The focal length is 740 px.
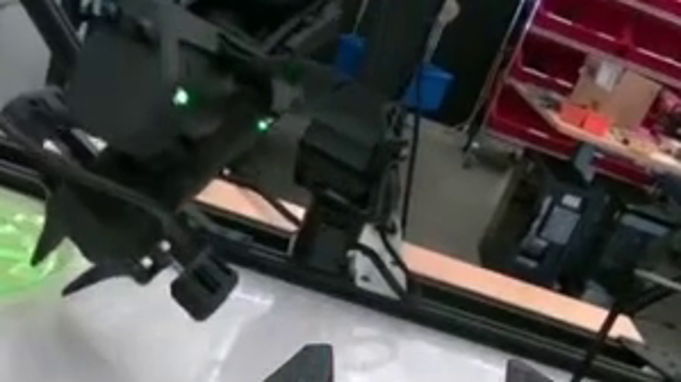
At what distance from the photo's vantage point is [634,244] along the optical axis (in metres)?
2.893

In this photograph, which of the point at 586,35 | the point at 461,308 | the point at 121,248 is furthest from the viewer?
the point at 586,35

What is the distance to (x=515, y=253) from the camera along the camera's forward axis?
9.505 feet

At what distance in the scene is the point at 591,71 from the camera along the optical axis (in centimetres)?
325.9

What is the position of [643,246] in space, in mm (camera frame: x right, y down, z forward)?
(1192, 223, 2899)

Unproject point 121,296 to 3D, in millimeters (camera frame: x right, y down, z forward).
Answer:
(-163, 80, 545)

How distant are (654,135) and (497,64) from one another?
47.98 inches

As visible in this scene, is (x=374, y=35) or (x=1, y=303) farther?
(x=374, y=35)

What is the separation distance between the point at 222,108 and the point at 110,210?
86 mm

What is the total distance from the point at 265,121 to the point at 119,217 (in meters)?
0.099

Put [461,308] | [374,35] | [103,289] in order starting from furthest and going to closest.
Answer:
[461,308] → [374,35] → [103,289]

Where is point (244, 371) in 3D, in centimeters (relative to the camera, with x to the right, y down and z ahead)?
(-6.8, 12.8, 51.4)

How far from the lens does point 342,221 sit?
0.657 metres

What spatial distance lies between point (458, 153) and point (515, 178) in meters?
1.283

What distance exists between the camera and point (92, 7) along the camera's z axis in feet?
8.322

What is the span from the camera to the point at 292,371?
9.5cm

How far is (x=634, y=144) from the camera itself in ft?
9.504

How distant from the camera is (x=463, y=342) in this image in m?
0.662

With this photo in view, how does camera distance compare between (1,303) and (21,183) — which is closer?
(1,303)

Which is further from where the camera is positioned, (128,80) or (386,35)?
(386,35)

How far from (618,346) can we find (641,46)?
12.008 feet

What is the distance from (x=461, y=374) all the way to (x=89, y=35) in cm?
39.9

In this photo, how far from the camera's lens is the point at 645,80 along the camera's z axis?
10.283ft
